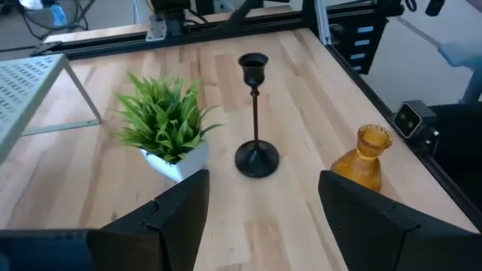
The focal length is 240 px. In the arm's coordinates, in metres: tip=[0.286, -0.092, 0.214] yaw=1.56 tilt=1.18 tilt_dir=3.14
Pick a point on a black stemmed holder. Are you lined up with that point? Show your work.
Black stemmed holder: at (257, 157)
Where the gripper would land, going straight down: below the picture
Error right in the picture ≈ 0.005 m
Error up in the picture ≈ 0.179 m
Picture right, in the arm's axes = (cos(yaw), sin(yaw)) = (cos(1.56), sin(1.56)) = (0.011, 1.000)
Picture up, in the arm's axes = (-sin(yaw), cos(yaw)) = (-1.000, 0.011)
Move = error right × picture right + error up × picture up = 0.005 × (0.011, 1.000) + 0.179 × (-1.000, 0.011) = (-0.179, 0.007) m
New position = tip + move = (0.286, -0.092) + (-0.179, 0.007) = (0.107, -0.085) m
Length of the move = √((-0.179)² + 0.007²) = 0.179 m
Lined up (within 0.02 m)? 0.179 ≥ 0.02, so no
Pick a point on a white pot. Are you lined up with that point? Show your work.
White pot: at (178, 172)
Where the gripper would land, going straight down: below the picture
Error right in the picture ≈ -0.098 m
Error up in the picture ≈ 0.134 m
Picture right, in the arm's axes = (cos(yaw), sin(yaw)) = (cos(1.56), sin(1.56)) = (0.011, 1.000)
Picture up, in the arm's axes = (-sin(yaw), cos(yaw)) = (-1.000, 0.011)
Move = error right × picture right + error up × picture up = -0.098 × (0.011, 1.000) + 0.134 × (-1.000, 0.011) = (-0.135, -0.097) m
New position = tip + move = (0.286, -0.092) + (-0.135, -0.097) = (0.151, -0.189) m
Length of the move = √((-0.135)² + (-0.097)²) = 0.166 m
Lined up (within 0.02 m)? 0.166 ≥ 0.02, so no
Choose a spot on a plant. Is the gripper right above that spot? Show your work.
Plant: at (163, 113)
Where the gripper would land, going straight down: below the picture
Error right in the picture ≈ -0.100 m
Error up in the picture ≈ 0.148 m
Picture right, in the arm's axes = (cos(yaw), sin(yaw)) = (cos(1.56), sin(1.56)) = (0.011, 1.000)
Picture up, in the arm's axes = (-sin(yaw), cos(yaw)) = (-1.000, 0.011)
Move = error right × picture right + error up × picture up = -0.100 × (0.011, 1.000) + 0.148 × (-1.000, 0.011) = (-0.149, -0.098) m
New position = tip + move = (0.286, -0.092) + (-0.149, -0.098) = (0.137, -0.190) m
Length of the move = √((-0.149)² + (-0.098)²) = 0.178 m
Lined up (within 0.02 m)? 0.178 ≥ 0.02, so no
